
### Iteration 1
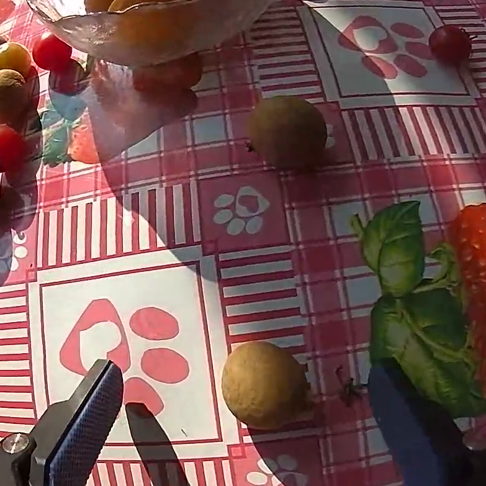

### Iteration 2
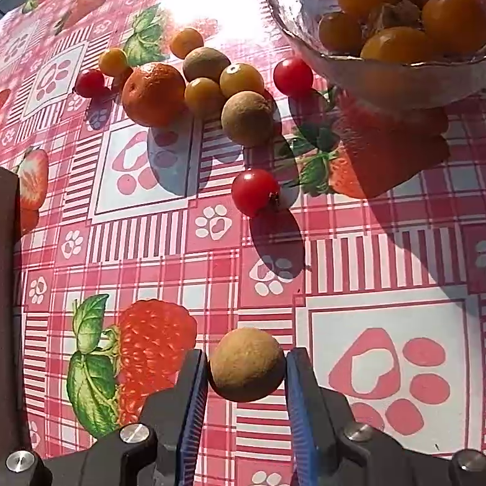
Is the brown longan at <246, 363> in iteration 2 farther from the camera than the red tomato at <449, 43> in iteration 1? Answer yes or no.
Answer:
no
